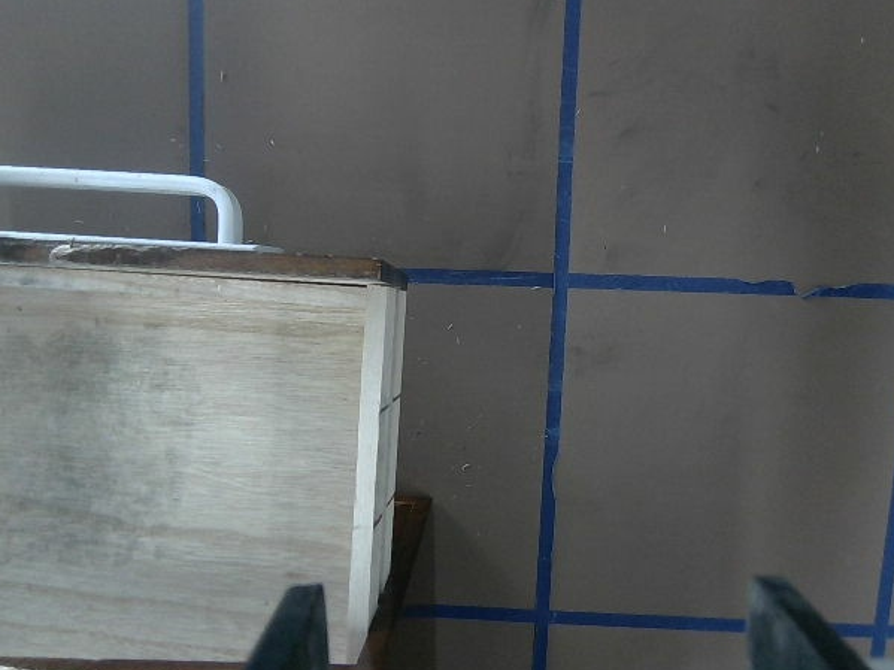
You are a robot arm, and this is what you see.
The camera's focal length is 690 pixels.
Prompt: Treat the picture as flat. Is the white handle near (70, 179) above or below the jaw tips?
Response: Above

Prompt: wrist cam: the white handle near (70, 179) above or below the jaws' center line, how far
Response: 11.9cm up

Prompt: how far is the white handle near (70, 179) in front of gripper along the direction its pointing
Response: ~17.8cm

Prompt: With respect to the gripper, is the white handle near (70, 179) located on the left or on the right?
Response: Left

